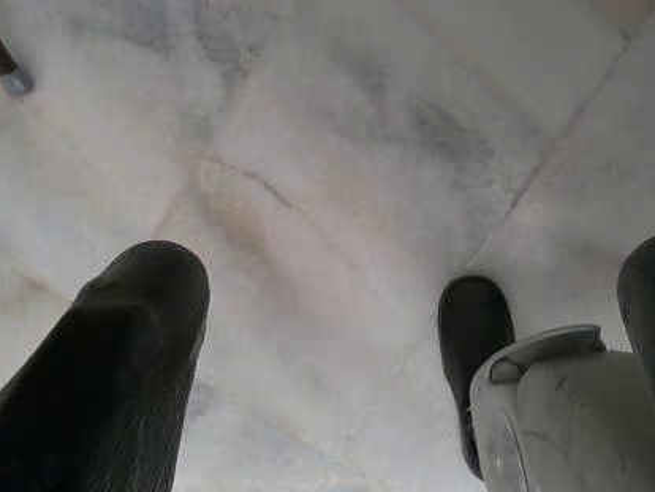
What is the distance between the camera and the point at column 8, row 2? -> 62.8 cm.
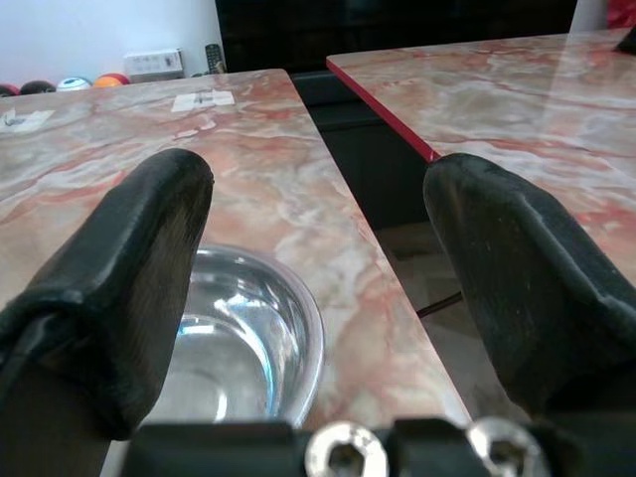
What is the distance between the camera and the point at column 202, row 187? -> 9.1 cm.
